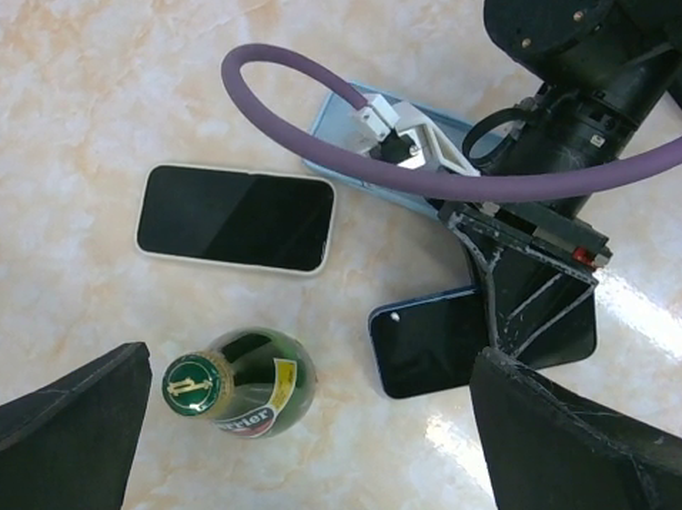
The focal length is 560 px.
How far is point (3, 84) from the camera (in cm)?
48.2
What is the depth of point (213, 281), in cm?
42.8
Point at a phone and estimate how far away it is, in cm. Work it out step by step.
Pixel: (214, 215)
Opposite edges: (142, 204), (331, 229)
Apparent size = √((331 − 142)² + (229 − 204)²) = 191 px
Real size ≈ 14.9 cm
Depth = focal length × real size ÷ apparent size = 560 × 14.9 ÷ 191 = 43.7 cm
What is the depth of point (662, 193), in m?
0.391
